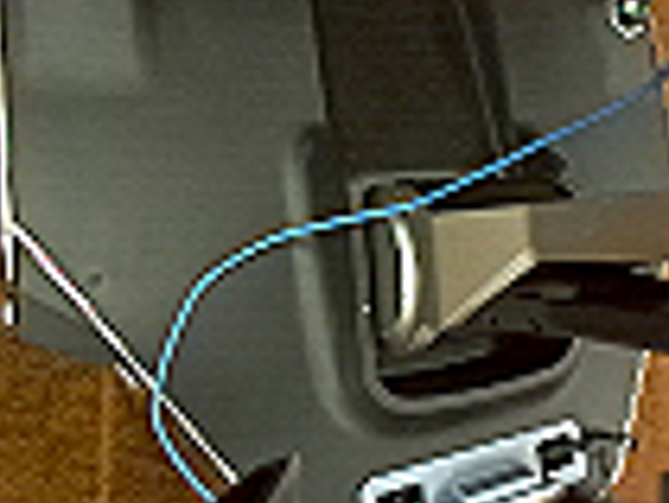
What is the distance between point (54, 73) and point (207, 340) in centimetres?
20.8

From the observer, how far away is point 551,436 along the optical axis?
505 mm

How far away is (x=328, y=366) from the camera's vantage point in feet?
1.39

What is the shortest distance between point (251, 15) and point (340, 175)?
0.487ft

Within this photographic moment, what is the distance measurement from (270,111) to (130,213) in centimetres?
12.8

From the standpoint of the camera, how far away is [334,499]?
1.398 feet

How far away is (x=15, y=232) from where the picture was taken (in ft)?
1.26

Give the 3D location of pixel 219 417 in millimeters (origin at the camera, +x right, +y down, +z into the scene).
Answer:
(-77, 113, 404)

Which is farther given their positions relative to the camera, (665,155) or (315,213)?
(665,155)

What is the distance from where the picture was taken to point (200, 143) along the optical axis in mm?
429

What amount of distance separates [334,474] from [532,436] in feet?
0.61

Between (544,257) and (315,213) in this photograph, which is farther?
(315,213)

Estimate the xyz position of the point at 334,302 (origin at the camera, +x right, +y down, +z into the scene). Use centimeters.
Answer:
(0.1, 3.7, 42.2)

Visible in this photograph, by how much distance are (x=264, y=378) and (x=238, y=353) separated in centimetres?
2.6

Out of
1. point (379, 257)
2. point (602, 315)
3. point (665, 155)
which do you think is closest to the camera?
point (602, 315)

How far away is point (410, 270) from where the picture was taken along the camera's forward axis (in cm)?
37.1

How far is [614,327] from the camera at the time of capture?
269 millimetres

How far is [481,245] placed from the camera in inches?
12.79

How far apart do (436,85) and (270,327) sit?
0.939 ft

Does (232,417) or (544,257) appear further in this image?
(232,417)

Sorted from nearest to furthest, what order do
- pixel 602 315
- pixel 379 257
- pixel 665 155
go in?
pixel 602 315 → pixel 379 257 → pixel 665 155

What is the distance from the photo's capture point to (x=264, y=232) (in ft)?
1.41

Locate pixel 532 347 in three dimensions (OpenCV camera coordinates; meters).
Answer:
(0.181, 0.088, 0.518)
